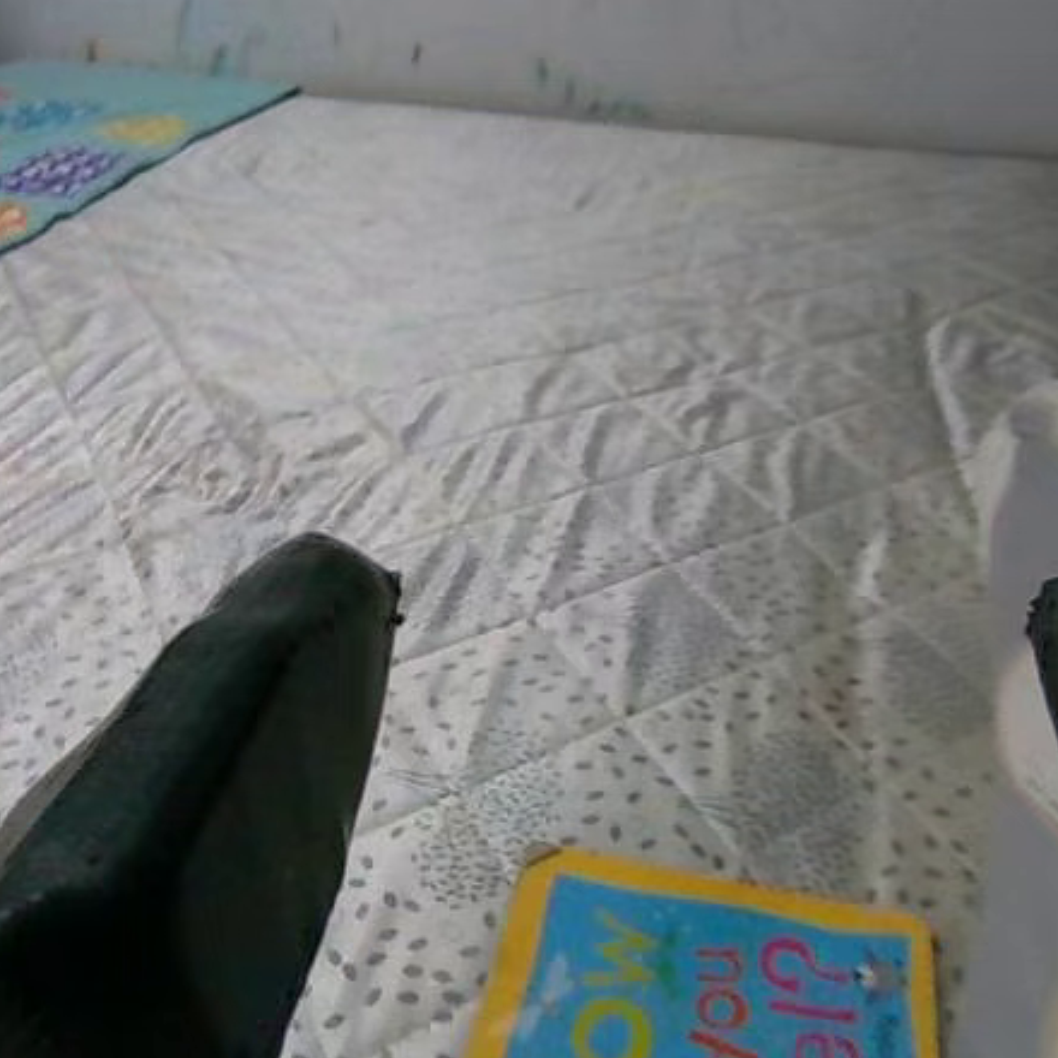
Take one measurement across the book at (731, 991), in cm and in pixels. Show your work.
Real size ≈ 18.9 cm
Edges: (486, 991), (934, 991)
Apparent size = 934 - 486 = 448 px
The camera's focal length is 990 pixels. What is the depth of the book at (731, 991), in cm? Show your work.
Distance = focal length × real size / apparent size = 990 × 18.9 / 448 = 41.8 cm
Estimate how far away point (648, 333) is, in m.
0.877
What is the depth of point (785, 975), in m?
0.422
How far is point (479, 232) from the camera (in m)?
1.050
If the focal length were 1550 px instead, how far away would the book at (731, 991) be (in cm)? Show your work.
Distance = focal length × real size / apparent size = 1550 × 18.9 / 448 = 65.4 cm
